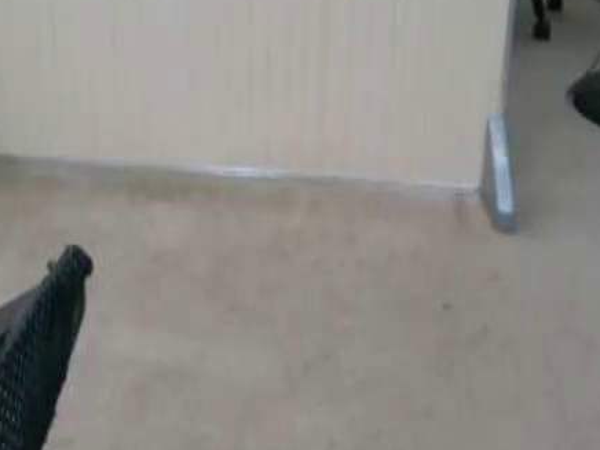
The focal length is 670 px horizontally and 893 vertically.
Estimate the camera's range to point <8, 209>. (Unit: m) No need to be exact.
That's 1.11 meters.
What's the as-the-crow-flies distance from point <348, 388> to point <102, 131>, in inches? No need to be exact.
It comes to 27 inches.
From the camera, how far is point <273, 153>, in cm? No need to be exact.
That's 122 centimeters.
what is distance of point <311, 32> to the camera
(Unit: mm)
Close to 1149 millimeters.
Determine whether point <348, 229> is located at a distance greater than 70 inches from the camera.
No.
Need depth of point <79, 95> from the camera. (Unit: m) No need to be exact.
It's 1.22 meters away.
